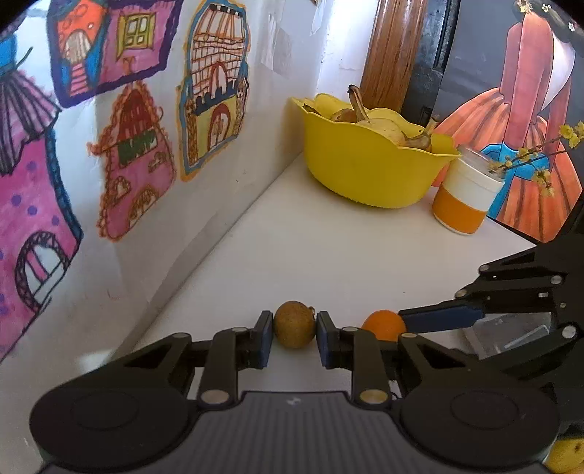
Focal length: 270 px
Query: How far away from the viewer does the yellow bowl seen at (365, 171) sit?
Result: 0.260 m.
Query: I need to know which of the small brown round fruit seen at (295, 323) and the surface at (257, 123) is farther from the camera.
Result: The surface at (257, 123).
Query: Depth comparison between the surface at (460, 339) and the surface at (107, 235): which is farther?
Result: The surface at (460, 339).
Query: So how far is the yellow bowl seen at (365, 171) from the surface at (445, 328)?
Result: 0.174 m.
Query: Which is farther from the spot the photo was taken from, the surface at (108, 253) or the surface at (445, 328)?
Result: The surface at (445, 328).
Query: Estimate the distance between the camera and the surface at (165, 258).
Result: 0.134 m.
